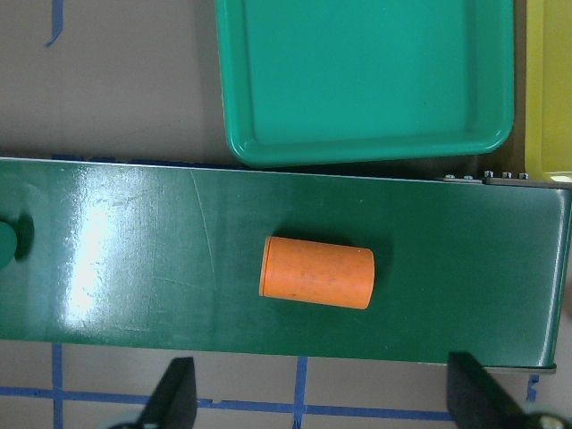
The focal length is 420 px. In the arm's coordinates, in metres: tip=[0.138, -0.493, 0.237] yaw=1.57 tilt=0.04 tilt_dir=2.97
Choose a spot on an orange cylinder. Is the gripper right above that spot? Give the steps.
Orange cylinder: pixel (308, 272)
Going straight down, the gripper lands at: (303, 279)
Gap right in the image ≈ 0.004 m
Gap up in the image ≈ 0.005 m
Image right, in the arm's axes = (cos(yaw), sin(yaw)) = (cos(1.57), sin(1.57)) = (0.001, 1.000)
Image up, in the arm's axes = (-sin(yaw), cos(yaw)) = (-1.000, 0.001)
Move = gap right × image right + gap up × image up = 0.004 × (0.001, 1.000) + 0.005 × (-1.000, 0.001) = (-0.005, 0.004) m
Target = tip + move = (0.138, -0.493) + (-0.005, 0.004) = (0.133, -0.489) m
Length of the move = √((-0.005)² + 0.004²) = 0.006 m
Lined up (within 0.02 m)? 0.006 < 0.02, so yes
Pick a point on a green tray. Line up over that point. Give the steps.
Green tray: pixel (332, 80)
Going straight down, the gripper lands at: (303, 279)
Gap right in the image ≈ 0.033 m
Gap up in the image ≈ 0.163 m
Image right, in the arm's axes = (cos(yaw), sin(yaw)) = (cos(1.57), sin(1.57)) = (0.001, 1.000)
Image up, in the arm's axes = (-sin(yaw), cos(yaw)) = (-1.000, 0.001)
Move = gap right × image right + gap up × image up = 0.033 × (0.001, 1.000) + 0.163 × (-1.000, 0.001) = (-0.163, 0.033) m
Target = tip + move = (0.138, -0.493) + (-0.163, 0.033) = (-0.025, -0.460) m
Length of the move = √((-0.163)² + 0.033²) = 0.166 m
Lined up already (within 0.02 m)? 0.166 ≥ 0.02, so no
